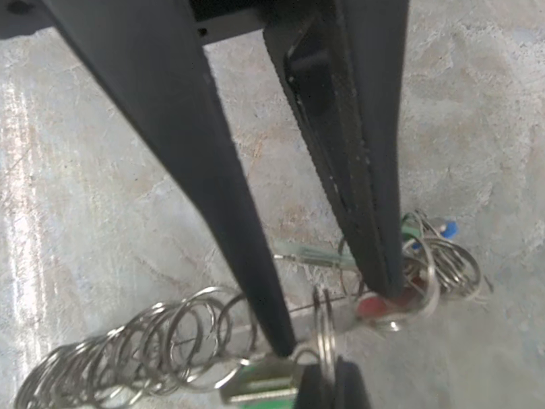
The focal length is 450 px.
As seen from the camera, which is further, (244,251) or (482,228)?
(482,228)

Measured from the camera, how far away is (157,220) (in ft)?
0.810

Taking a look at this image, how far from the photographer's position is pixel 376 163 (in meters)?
0.090

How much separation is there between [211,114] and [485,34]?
0.266 meters

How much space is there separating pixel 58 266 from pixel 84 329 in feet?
0.101

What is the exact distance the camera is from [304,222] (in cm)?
25.5

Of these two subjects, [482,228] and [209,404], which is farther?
[482,228]

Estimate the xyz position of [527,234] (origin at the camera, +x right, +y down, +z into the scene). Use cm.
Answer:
(15.8, 1.7, 26.9)

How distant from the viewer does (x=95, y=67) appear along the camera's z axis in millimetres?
72

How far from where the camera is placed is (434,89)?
0.269 meters

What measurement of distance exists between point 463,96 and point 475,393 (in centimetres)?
16.3

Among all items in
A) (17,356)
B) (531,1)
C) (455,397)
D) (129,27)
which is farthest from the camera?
(531,1)

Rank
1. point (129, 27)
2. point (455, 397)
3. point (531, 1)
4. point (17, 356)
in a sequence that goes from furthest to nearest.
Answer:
point (531, 1) > point (455, 397) > point (17, 356) > point (129, 27)

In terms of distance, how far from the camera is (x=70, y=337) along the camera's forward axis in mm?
240

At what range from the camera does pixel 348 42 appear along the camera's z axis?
0.081 metres

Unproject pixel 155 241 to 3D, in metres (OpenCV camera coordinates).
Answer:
(-0.057, 0.015, 0.246)

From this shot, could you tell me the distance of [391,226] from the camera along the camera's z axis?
0.094 metres

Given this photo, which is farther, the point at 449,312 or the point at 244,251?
the point at 449,312

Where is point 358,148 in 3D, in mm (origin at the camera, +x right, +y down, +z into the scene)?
(18, -11, 91)

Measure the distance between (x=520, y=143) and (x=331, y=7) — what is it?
0.243 m

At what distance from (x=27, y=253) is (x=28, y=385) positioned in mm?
55

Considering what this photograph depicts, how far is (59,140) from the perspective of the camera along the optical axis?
24.5 cm
